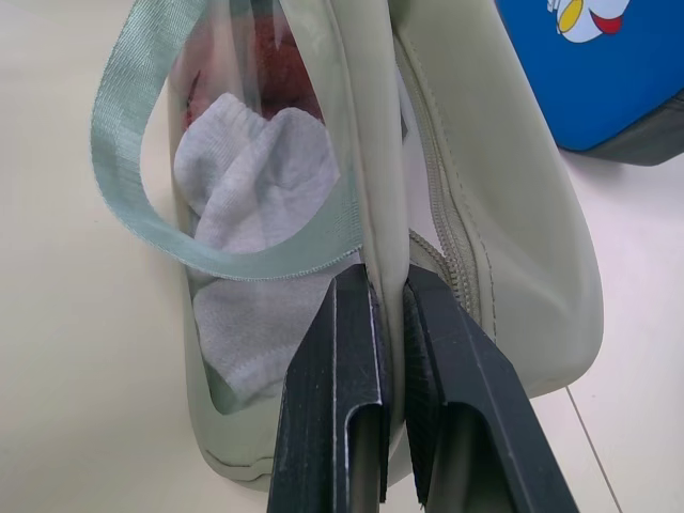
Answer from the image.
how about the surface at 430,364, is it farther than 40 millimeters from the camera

Yep.

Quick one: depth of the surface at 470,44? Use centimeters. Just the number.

11.8

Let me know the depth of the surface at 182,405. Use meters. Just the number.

0.180

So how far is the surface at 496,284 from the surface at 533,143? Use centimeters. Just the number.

4.1

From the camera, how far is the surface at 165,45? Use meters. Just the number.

0.146

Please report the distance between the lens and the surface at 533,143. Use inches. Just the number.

4.4

